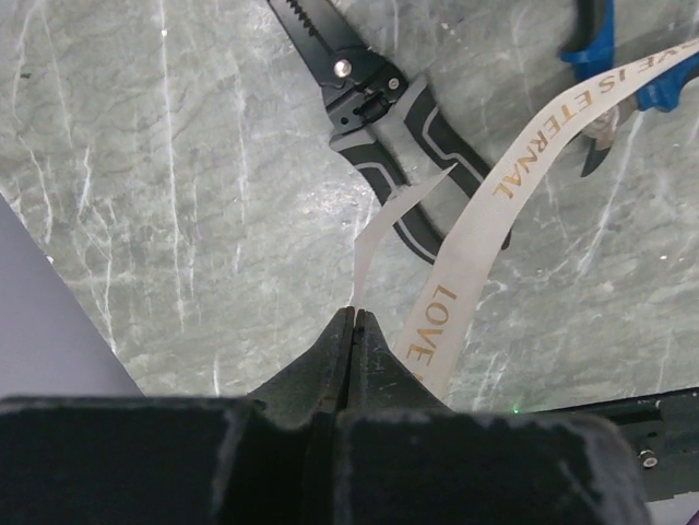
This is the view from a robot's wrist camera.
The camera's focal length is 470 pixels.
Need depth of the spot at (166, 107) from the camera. About 23.7 cm
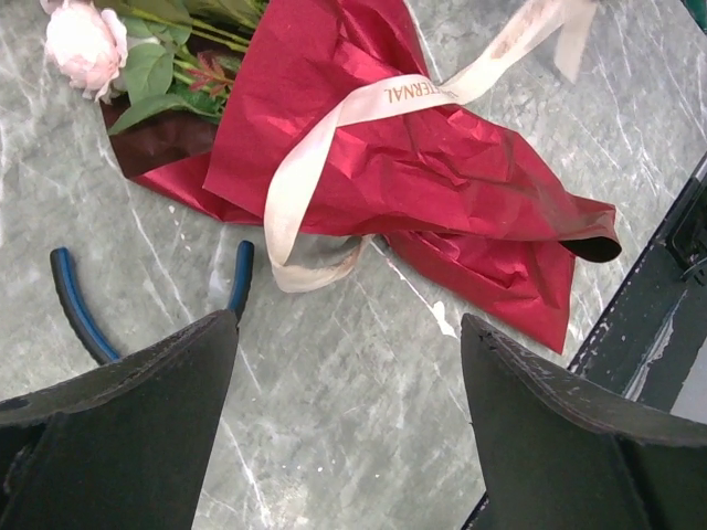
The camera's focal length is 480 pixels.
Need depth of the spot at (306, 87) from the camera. About 31.3 cm
